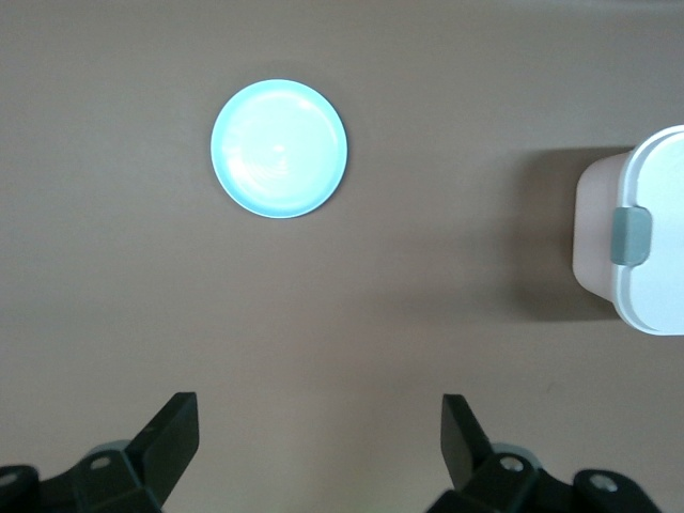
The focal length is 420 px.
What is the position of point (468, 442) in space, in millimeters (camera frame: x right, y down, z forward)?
(35, 51, 116)

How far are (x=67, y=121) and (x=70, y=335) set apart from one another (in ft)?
1.024

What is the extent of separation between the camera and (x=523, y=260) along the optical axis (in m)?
0.617

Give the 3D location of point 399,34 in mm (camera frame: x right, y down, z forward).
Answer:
(74, -312, 567)

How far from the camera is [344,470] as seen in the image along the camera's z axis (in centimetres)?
66.2

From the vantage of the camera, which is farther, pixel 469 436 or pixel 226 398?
pixel 226 398

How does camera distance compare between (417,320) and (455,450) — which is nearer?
(455,450)

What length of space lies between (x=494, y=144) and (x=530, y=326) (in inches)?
11.00

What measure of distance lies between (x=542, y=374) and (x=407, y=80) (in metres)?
0.489

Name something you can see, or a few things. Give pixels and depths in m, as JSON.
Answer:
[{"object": "light blue plate", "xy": [279, 148], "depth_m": 0.582}]

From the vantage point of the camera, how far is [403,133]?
0.586 meters

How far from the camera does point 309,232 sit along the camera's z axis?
60.5 centimetres

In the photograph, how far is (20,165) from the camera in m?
0.581

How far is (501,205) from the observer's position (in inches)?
23.81

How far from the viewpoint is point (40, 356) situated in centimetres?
62.4

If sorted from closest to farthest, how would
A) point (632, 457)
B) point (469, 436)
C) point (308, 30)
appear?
point (469, 436) < point (308, 30) < point (632, 457)

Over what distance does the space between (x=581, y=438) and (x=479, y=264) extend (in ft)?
1.113

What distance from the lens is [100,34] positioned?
0.559 metres
